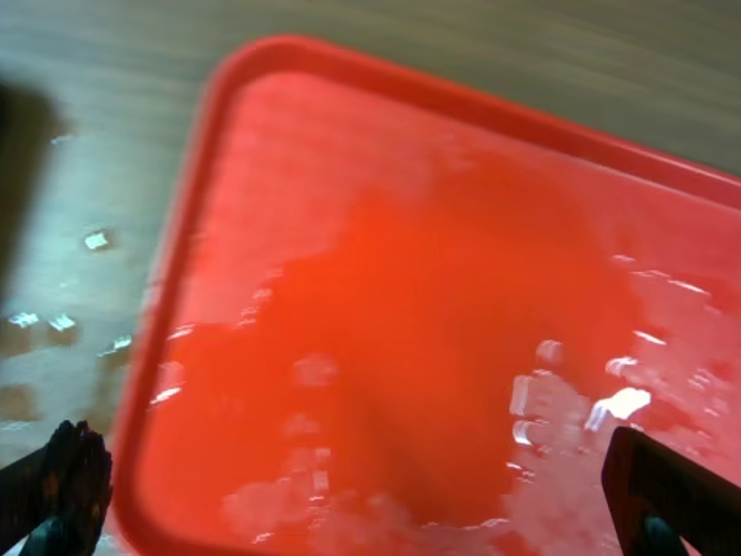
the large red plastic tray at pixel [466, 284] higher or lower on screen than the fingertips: Higher.
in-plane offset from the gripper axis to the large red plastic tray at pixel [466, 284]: 6.7 centimeters to the right / 6.4 centimeters down.
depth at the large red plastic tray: 30.3 centimeters.
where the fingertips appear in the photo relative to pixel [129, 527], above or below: Above.
